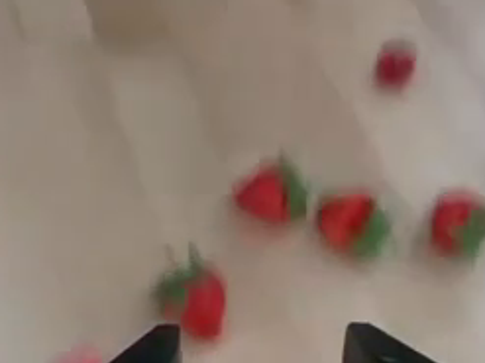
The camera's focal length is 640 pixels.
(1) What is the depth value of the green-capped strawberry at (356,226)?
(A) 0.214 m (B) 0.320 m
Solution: (B)
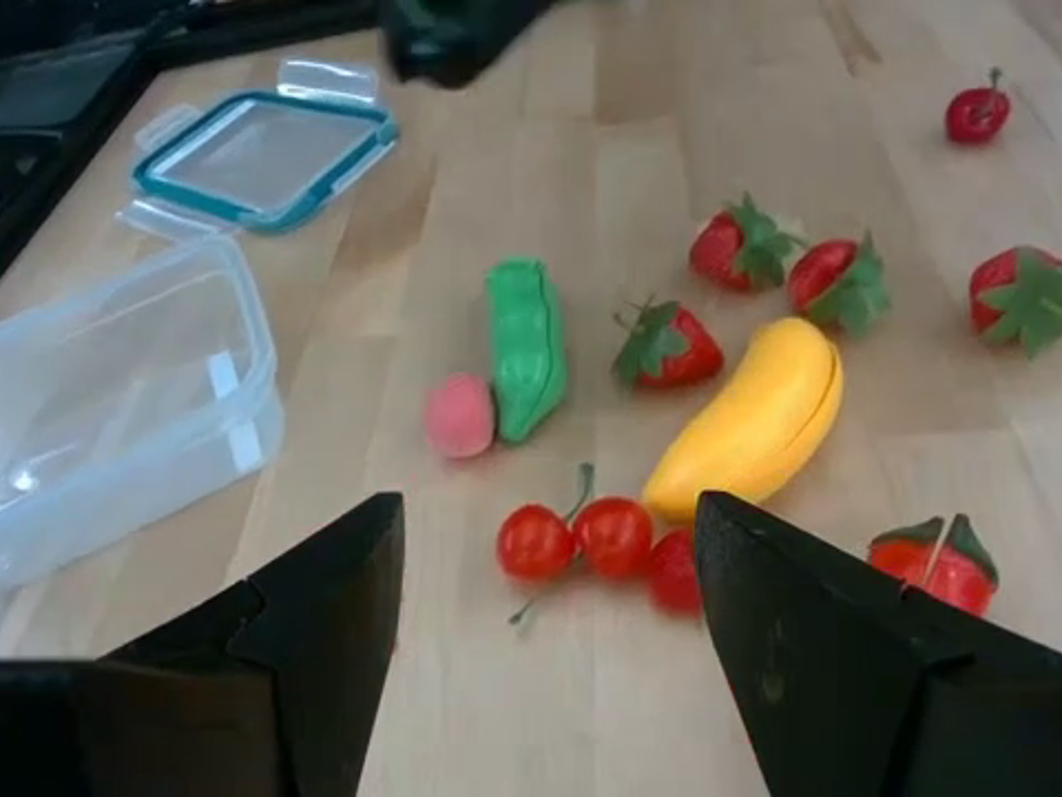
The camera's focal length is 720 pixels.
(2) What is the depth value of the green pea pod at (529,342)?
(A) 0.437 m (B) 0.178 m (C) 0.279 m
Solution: (C)
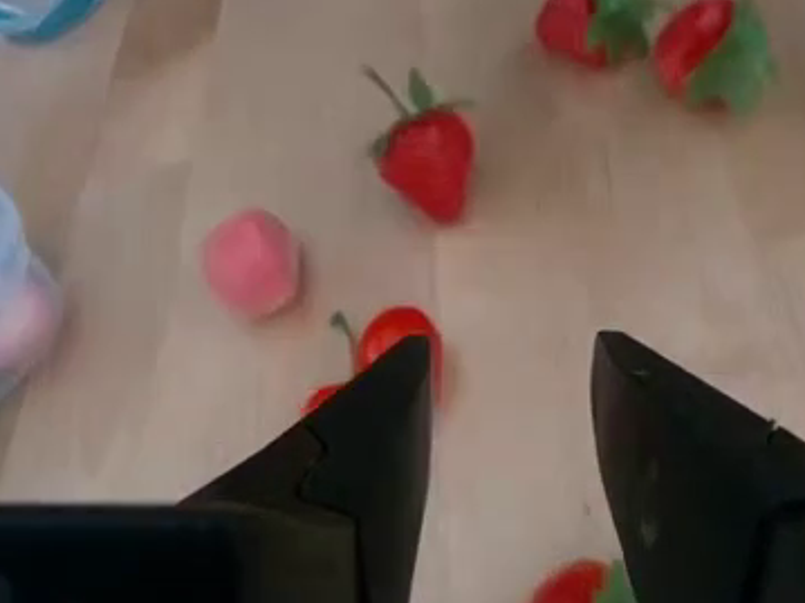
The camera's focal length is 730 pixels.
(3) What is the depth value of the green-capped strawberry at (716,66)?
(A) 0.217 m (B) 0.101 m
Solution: (A)
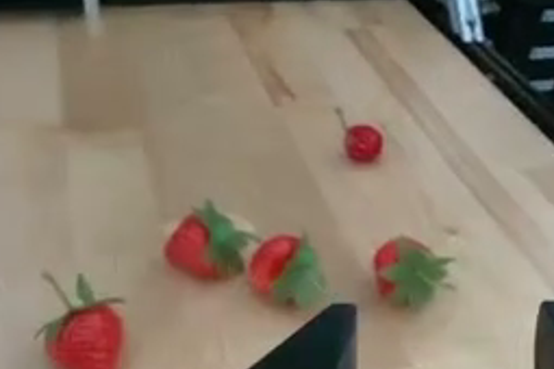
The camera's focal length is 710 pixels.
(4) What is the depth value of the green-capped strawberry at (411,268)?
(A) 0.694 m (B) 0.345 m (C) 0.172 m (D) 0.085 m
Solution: (B)
